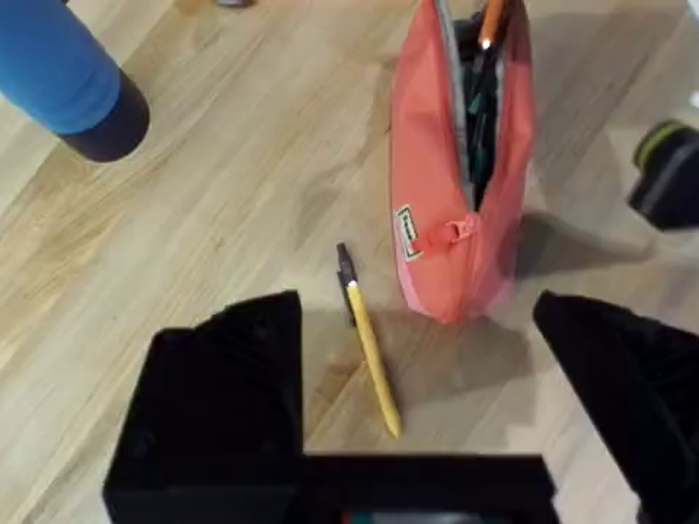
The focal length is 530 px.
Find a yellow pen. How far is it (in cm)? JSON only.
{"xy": [369, 350], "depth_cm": 38.8}
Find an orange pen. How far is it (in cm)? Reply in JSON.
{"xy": [488, 22], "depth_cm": 34.4}
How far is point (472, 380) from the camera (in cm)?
38.5
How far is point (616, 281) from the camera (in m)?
0.387
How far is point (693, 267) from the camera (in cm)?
38.3
